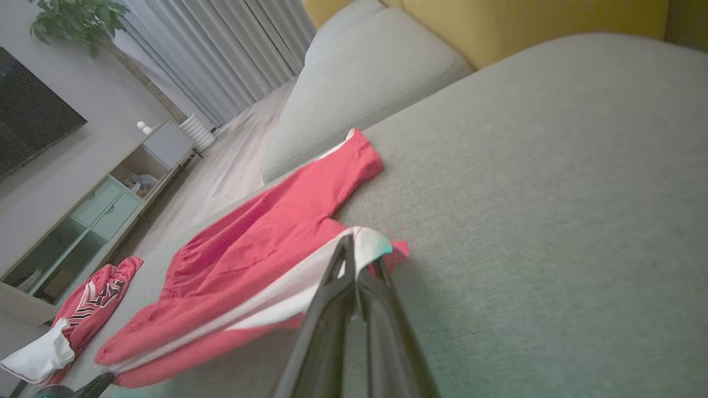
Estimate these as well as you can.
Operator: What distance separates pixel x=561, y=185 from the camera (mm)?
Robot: 203 millimeters from the camera.
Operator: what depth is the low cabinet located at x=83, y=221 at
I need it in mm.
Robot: Approximately 1785 millimeters.
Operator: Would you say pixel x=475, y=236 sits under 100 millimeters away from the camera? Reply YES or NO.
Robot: NO
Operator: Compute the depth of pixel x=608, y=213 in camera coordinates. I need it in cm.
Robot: Pixel x=608, y=213 sits about 17.4 centimeters away.
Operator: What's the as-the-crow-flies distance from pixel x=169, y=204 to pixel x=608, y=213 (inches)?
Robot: Roughly 114.0 inches in a straight line.
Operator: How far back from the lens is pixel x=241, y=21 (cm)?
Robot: The depth is 303.7 centimeters.
